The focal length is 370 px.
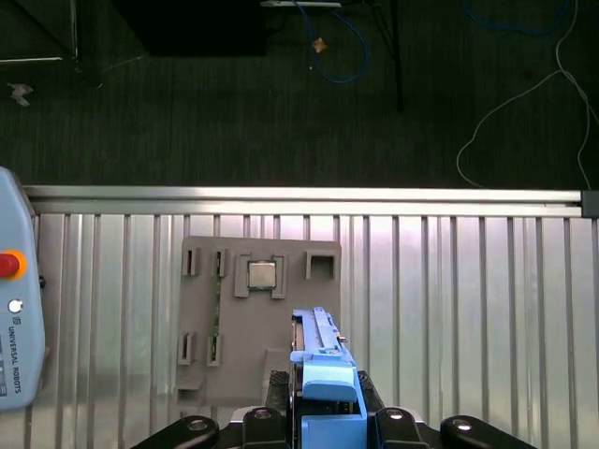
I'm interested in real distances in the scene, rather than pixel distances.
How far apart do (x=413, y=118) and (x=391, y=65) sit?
0.213m

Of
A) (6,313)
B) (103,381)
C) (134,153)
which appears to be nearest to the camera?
(6,313)

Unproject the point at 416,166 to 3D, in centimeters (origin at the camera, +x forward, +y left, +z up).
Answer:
(133.3, -42.3, 22.6)

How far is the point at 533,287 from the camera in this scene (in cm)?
49.9

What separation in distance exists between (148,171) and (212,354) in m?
1.010

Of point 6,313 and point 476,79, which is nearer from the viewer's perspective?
point 6,313

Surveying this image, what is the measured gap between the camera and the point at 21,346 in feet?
1.434

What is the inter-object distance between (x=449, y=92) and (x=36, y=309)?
1397 millimetres

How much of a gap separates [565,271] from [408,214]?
0.760 feet

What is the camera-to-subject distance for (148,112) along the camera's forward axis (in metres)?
1.312

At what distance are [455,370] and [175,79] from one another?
4.210 ft

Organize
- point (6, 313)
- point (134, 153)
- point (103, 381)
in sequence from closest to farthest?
1. point (6, 313)
2. point (103, 381)
3. point (134, 153)

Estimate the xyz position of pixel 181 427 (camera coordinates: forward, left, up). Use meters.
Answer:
(0.101, 0.033, -0.055)

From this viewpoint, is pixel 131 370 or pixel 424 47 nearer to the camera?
pixel 131 370

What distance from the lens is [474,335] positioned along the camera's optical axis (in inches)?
19.42

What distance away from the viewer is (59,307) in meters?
0.477

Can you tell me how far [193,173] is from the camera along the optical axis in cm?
130.7

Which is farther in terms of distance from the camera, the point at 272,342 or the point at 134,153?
the point at 134,153

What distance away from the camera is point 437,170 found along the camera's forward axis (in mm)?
1336

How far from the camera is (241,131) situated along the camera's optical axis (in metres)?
1.319

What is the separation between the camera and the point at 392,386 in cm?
48.6

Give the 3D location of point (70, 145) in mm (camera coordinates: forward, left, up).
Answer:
(1295, 809, 294)

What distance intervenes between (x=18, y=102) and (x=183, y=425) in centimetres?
160.7
